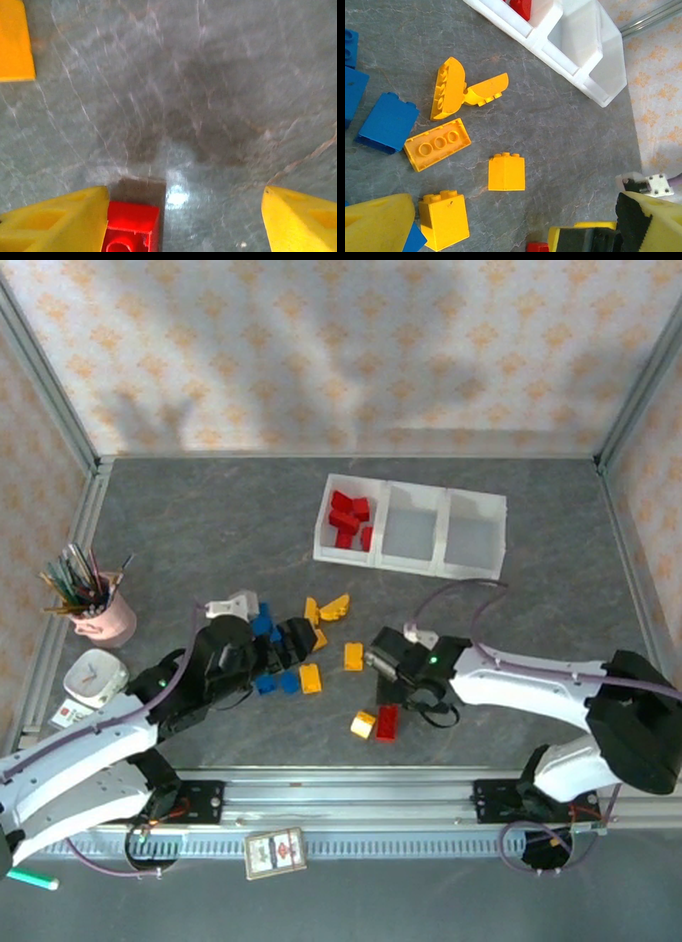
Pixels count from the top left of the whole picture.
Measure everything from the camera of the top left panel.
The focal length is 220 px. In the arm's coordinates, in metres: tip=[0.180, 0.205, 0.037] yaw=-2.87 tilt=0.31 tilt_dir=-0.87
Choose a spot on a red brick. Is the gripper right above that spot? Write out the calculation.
Red brick: at (128, 228)
Where the gripper would land: (191, 172)
Offset right in the image ~ -0.028 m
Offset up in the image ~ -0.021 m
Image right, in the arm's axes = (cos(yaw), sin(yaw)) = (cos(-2.87), sin(-2.87)) = (-0.963, -0.268)
Image up, in the arm's axes = (-sin(yaw), cos(yaw)) = (0.268, -0.963)
Move = offset right * image right + offset up * image up = -0.028 * (-0.963, -0.268) + (-0.021) * (0.268, -0.963) = (0.021, 0.028) m
New position = tip + move = (0.180, 0.205) + (0.021, 0.028) = (0.201, 0.233) m
Distance to move = sqrt(0.021**2 + 0.028**2) = 0.035 m
Lined up (within 0.02 m)? 0.035 >= 0.02, so no
